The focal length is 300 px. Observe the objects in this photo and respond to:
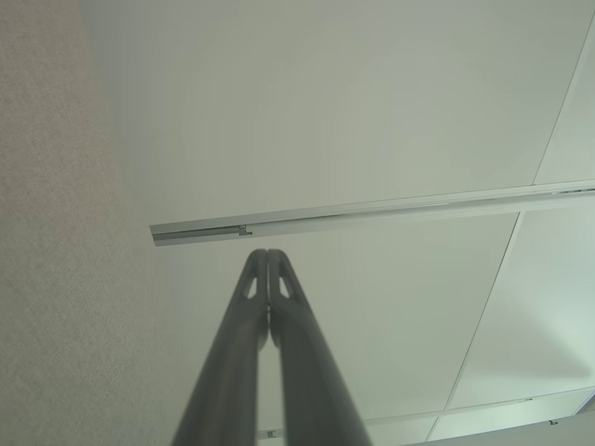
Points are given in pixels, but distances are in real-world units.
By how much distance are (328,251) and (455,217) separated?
0.346 m

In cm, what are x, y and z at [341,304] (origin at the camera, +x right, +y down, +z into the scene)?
(13.2, 24.5, 90.9)

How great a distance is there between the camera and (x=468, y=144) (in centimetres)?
77.0

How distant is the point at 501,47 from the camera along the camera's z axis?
684 mm

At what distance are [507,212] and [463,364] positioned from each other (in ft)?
1.988

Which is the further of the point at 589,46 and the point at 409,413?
the point at 409,413

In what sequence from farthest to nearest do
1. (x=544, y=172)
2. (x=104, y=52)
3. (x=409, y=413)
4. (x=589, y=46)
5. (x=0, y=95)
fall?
(x=409, y=413), (x=544, y=172), (x=589, y=46), (x=104, y=52), (x=0, y=95)

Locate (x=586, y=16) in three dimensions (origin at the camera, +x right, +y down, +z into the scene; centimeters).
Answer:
(60.0, -43.0, 64.4)

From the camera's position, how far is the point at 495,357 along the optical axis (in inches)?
43.74

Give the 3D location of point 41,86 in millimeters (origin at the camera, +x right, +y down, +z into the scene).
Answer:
(-193, -104, 210)

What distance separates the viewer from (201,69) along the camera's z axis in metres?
0.597

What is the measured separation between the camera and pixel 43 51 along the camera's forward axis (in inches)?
8.62

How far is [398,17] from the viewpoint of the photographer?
625 millimetres

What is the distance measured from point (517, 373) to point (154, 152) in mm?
1482

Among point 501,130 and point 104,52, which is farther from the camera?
point 501,130

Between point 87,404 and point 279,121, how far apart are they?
60.4cm

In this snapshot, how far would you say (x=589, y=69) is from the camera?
2.271ft

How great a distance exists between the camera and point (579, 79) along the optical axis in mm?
702

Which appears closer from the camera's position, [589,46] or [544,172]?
[589,46]

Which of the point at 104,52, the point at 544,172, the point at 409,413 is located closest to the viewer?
the point at 104,52

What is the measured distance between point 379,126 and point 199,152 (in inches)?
16.33

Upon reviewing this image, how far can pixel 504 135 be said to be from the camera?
775 millimetres

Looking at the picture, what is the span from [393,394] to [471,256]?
2.040ft
